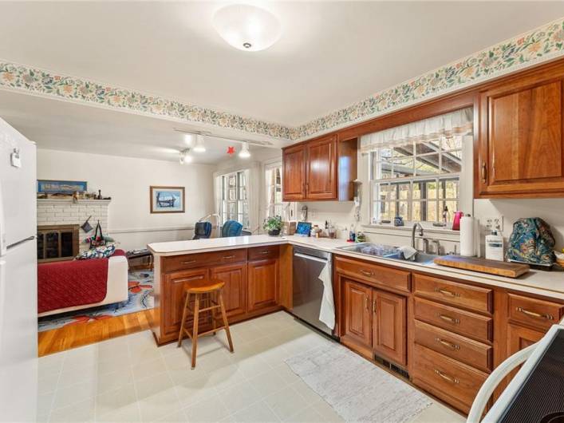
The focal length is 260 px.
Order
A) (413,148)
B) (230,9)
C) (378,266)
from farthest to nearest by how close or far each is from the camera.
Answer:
1. (413,148)
2. (378,266)
3. (230,9)

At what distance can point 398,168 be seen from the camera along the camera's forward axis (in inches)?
111

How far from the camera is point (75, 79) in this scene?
7.08 ft

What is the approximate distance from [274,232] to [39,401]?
8.38 ft

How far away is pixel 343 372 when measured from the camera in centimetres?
211

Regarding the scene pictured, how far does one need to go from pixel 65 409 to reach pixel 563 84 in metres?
3.69

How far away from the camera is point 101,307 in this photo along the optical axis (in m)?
3.41

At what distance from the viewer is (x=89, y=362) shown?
223 centimetres

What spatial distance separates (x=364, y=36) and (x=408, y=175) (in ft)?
4.92

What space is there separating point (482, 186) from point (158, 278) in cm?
282

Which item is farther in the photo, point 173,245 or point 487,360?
point 173,245

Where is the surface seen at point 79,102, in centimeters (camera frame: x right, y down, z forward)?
(-170, -91, 218)

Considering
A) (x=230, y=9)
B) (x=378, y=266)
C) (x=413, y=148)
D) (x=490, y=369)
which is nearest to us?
(x=230, y=9)

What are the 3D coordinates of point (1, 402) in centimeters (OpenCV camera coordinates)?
(-101, 69, 93)

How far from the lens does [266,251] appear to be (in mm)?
3109

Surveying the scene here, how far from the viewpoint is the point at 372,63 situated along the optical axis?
2.01 meters

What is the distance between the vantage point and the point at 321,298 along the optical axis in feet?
8.69

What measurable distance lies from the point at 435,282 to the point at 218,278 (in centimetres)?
195

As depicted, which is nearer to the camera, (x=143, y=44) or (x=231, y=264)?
(x=143, y=44)

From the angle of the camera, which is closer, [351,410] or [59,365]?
[351,410]

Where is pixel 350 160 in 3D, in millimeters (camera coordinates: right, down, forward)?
(795, -588, 3058)

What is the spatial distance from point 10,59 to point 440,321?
3.60 meters

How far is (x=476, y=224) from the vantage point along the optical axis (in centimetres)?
203
